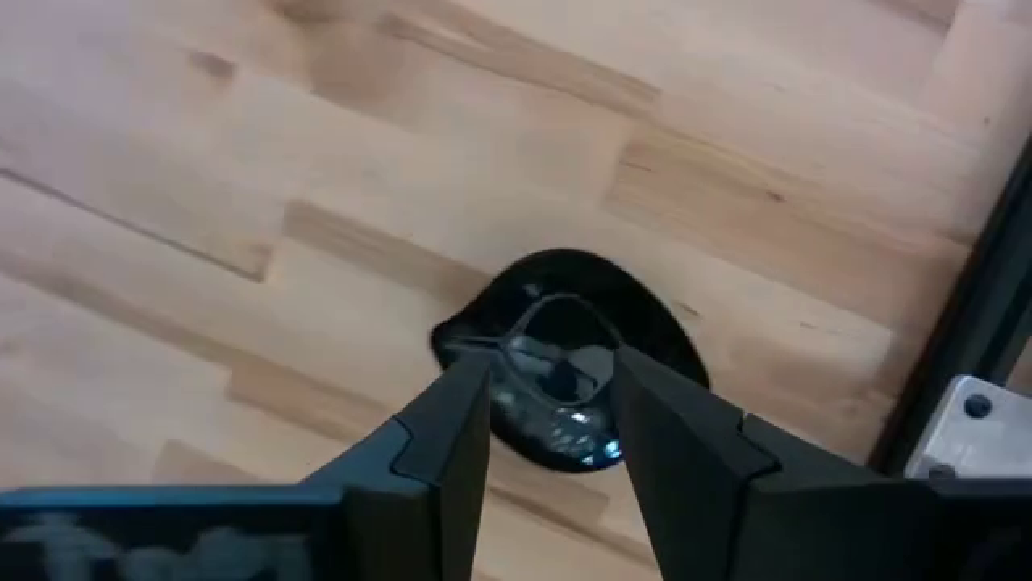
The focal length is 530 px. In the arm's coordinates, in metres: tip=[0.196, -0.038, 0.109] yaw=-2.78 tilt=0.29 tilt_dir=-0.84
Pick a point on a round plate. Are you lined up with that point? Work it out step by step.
Round plate: pixel (563, 363)
Going straight down, the gripper lands at: (568, 310)
Gap right in the image: about -0.002 m
Gap up in the image: about -0.023 m
Image right, in the arm's axes = (cos(yaw), sin(yaw)) = (cos(-2.78), sin(-2.78)) = (-0.935, -0.354)
Image up, in the arm's axes = (-sin(yaw), cos(yaw)) = (0.354, -0.935)
Move = gap right * image right + gap up * image up = -0.002 * (-0.935, -0.354) + (-0.023) * (0.354, -0.935) = (-0.006, 0.022) m
Target = tip + move = (0.196, -0.038) + (-0.006, 0.022) = (0.190, -0.016) m
Length of the move = sqrt((-0.006)^2 + 0.022^2) = 0.023 m
Lined up (within 0.02 m)? 0.023 >= 0.02, so no
